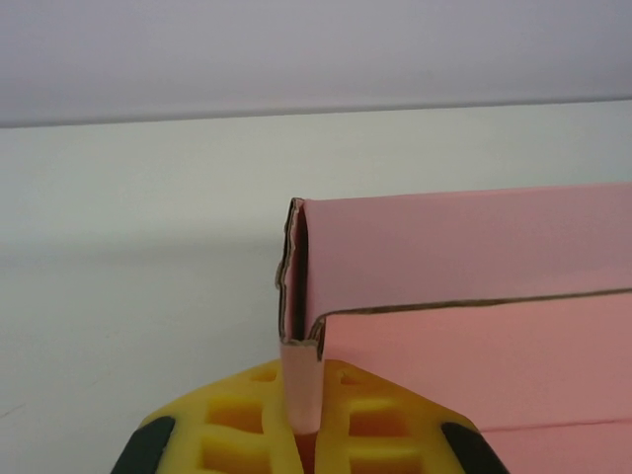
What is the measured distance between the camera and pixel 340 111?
0.53 m

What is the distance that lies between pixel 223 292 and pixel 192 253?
50mm

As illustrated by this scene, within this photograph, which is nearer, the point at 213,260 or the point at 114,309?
the point at 114,309

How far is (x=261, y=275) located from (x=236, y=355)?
7.2 centimetres

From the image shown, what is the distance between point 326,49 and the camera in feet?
1.54

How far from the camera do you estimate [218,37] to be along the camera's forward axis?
0.43 metres

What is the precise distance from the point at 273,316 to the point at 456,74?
43.7cm

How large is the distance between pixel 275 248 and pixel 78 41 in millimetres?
310

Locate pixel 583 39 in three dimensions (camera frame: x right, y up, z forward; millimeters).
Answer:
(376, 275, 533)

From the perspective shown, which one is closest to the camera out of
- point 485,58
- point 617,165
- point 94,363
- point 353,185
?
point 94,363

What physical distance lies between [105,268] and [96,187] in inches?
4.17

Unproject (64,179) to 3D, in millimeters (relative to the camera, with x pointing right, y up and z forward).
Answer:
(-244, 57, 377)

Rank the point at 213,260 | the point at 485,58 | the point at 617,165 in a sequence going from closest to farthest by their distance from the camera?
the point at 213,260 → the point at 617,165 → the point at 485,58

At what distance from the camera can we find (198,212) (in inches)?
14.17

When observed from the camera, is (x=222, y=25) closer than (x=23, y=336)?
No

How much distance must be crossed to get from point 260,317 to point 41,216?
0.22 m

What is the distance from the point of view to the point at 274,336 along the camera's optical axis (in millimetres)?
280

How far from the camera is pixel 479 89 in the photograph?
55.7 centimetres

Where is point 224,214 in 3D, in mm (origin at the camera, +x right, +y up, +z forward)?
(-82, 21, 360)

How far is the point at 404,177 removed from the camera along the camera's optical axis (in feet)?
1.36

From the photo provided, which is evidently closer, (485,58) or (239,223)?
(239,223)

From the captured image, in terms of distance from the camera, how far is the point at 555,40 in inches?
20.69

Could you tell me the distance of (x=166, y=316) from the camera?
0.28 m
